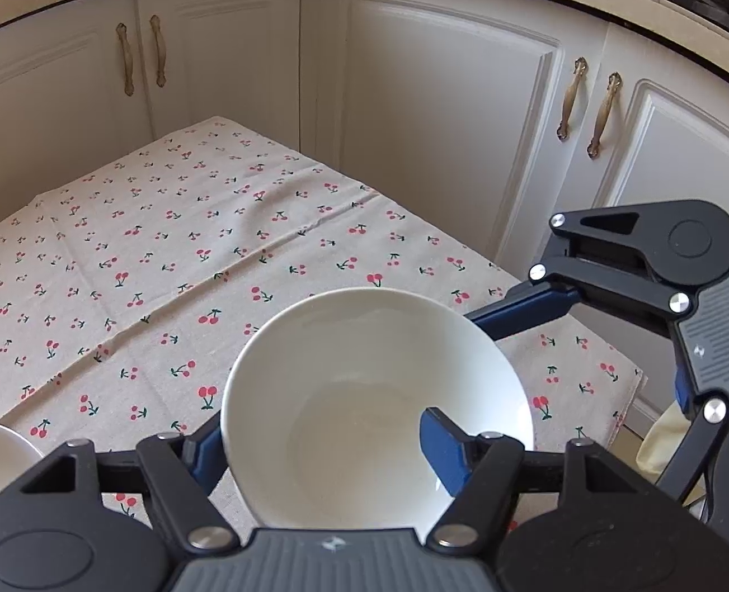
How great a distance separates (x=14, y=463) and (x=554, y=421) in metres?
0.342

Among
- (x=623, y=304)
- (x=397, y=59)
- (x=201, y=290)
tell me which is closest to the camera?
(x=623, y=304)

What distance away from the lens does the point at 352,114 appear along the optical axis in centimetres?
86.9

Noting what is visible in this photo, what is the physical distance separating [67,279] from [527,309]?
360 mm

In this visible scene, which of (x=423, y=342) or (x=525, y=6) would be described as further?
(x=525, y=6)

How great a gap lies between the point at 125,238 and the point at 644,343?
0.819 metres

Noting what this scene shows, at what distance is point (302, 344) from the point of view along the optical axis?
156 millimetres

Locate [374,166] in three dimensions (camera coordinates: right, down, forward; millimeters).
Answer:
(24, -294, 915)

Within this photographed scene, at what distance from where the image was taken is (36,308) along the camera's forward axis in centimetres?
27.8

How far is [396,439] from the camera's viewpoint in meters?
0.166

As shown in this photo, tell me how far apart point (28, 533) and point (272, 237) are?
327 mm

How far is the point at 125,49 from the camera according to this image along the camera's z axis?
545 millimetres

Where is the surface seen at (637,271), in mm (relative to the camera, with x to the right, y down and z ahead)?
(105, -10, 136)

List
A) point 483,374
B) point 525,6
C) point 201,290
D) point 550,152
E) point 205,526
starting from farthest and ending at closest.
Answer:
point 550,152, point 525,6, point 201,290, point 483,374, point 205,526

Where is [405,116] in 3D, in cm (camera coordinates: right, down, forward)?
(8.6, -35.9, 77.9)

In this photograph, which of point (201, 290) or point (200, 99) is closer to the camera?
point (201, 290)

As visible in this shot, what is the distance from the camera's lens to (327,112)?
2.989 ft

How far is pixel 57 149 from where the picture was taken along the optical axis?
1.813ft

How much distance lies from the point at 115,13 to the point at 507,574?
81.4 cm

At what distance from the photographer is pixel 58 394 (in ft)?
0.746

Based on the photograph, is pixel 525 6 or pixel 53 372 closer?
pixel 53 372

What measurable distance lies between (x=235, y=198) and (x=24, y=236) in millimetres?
249

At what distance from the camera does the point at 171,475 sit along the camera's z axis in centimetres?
7.8
